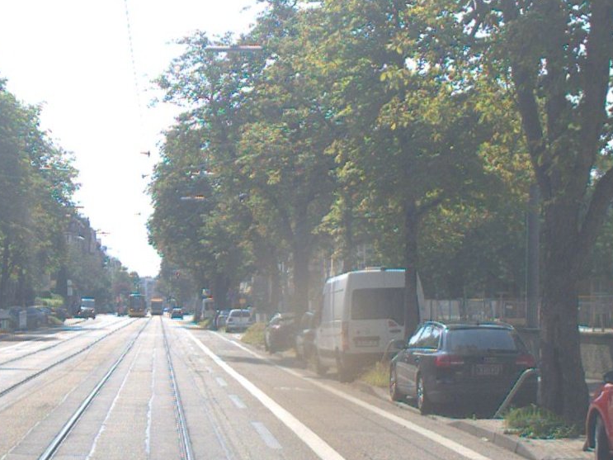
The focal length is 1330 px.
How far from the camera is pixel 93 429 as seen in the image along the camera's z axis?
1624 centimetres

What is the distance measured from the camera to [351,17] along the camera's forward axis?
26851mm

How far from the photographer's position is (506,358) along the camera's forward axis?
21.1 metres

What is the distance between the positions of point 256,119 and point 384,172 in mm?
19934

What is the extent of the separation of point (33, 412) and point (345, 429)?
15.0 feet

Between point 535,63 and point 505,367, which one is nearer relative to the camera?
point 535,63

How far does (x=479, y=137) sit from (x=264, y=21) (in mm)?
21264

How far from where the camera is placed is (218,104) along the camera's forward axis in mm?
46293

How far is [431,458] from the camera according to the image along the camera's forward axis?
14.5 m

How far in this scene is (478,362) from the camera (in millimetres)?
20985

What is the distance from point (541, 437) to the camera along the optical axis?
16.5 meters

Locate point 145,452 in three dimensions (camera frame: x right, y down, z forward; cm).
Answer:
(-167, 221, 1371)

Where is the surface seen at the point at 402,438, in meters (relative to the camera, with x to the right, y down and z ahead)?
(1.17, 2.44, 16.38)

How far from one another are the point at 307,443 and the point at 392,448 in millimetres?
965

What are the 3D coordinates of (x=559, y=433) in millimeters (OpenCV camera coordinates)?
(3111, 2389, 16722)

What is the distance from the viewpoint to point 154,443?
1467cm

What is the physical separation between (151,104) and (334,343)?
19313mm

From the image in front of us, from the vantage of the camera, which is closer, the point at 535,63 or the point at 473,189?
the point at 535,63

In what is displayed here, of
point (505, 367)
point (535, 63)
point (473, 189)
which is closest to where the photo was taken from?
point (535, 63)

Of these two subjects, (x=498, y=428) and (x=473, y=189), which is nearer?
(x=498, y=428)

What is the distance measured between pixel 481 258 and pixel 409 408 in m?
59.0

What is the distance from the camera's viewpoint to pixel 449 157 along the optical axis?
1034 inches

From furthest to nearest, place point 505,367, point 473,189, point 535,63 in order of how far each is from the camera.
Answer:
point 473,189, point 505,367, point 535,63
